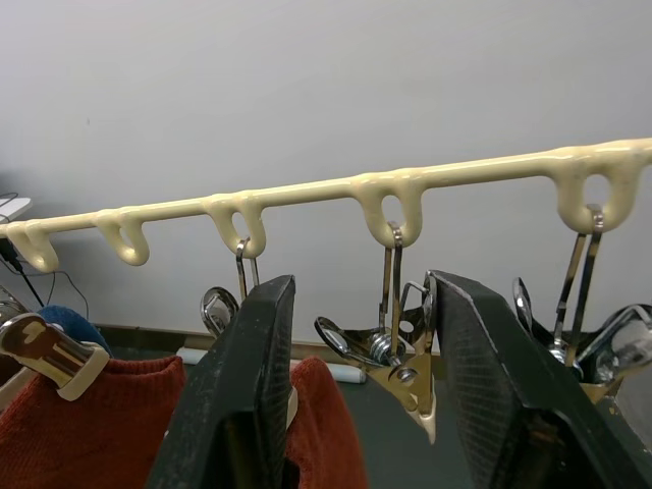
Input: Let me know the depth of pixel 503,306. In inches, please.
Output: The camera is separated from pixel 503,306 by 3.1 inches.
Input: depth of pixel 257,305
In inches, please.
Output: Pixel 257,305 is at a depth of 3.2 inches.
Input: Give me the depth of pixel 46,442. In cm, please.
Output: The distance between the lens and pixel 46,442 is 13.5 centimetres.
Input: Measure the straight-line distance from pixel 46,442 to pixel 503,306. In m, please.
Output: Pixel 46,442 and pixel 503,306 are 0.155 metres apart.
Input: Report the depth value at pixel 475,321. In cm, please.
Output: The range from the camera to pixel 475,321 is 7.6 centimetres.
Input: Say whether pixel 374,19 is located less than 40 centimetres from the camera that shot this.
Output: no
